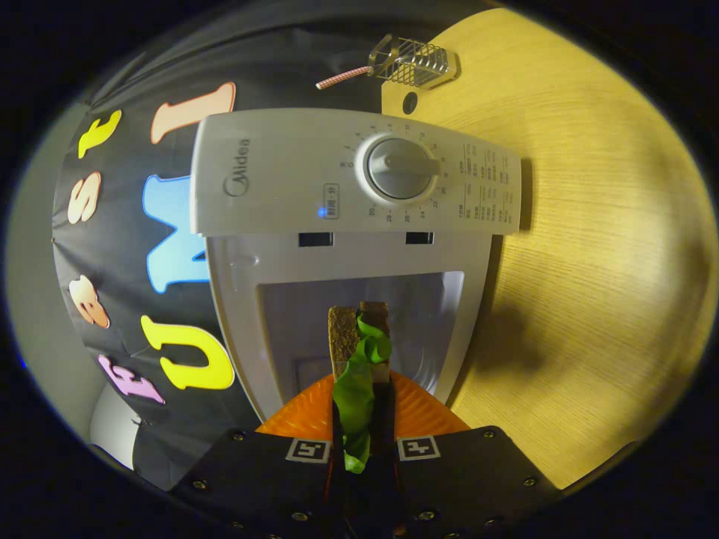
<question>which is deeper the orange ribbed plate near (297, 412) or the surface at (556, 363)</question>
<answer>The surface at (556, 363)</answer>
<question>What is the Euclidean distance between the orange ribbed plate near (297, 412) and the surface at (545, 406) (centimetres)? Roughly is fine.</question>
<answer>21 cm</answer>
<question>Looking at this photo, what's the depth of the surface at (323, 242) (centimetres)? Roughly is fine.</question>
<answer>16 cm</answer>
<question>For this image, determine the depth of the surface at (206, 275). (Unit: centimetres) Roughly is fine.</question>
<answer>54 cm</answer>
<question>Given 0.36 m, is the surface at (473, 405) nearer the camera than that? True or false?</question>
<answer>True</answer>
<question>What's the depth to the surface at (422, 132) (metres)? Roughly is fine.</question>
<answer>0.13 m</answer>
